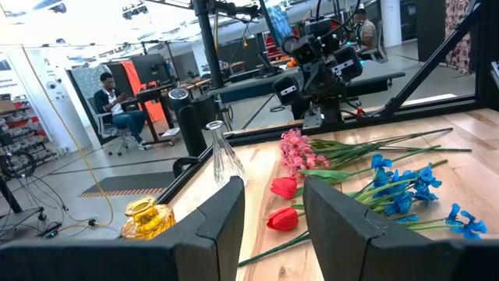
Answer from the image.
Query: Which of the gripper's sides, right or left, faces the yellow vase from the wrist camera's view?
Result: Left
Query: In the camera's view, which way would the yellow vase need to slide to line up with the red flower located at x=283, y=187: left or right?
Result: Right
